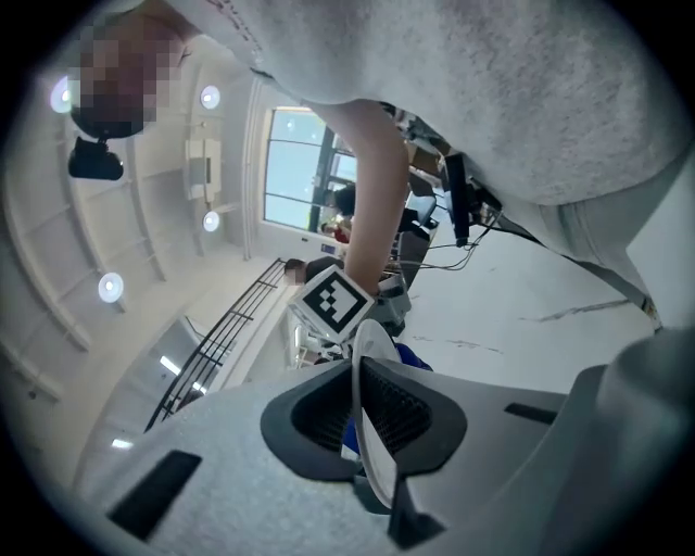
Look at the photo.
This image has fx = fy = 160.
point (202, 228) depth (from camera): 3.9 m.
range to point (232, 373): 2.4 m.
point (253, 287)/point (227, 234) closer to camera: Point (253, 287).
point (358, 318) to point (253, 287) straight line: 5.0 m.
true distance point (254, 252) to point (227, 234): 1.2 m.
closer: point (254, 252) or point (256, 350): Point (256, 350).
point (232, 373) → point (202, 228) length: 4.3 m.
